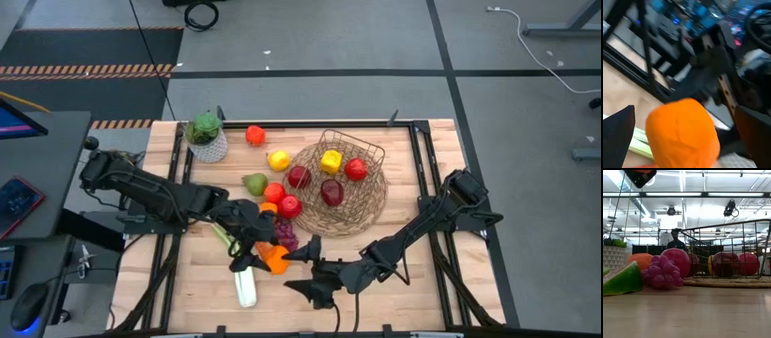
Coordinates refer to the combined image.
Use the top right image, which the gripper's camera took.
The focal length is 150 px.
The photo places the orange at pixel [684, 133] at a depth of 121 mm.
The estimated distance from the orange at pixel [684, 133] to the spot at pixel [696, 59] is 97 mm.
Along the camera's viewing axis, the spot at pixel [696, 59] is 188 mm out.
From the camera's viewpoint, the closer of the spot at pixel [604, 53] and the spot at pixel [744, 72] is the spot at pixel [744, 72].
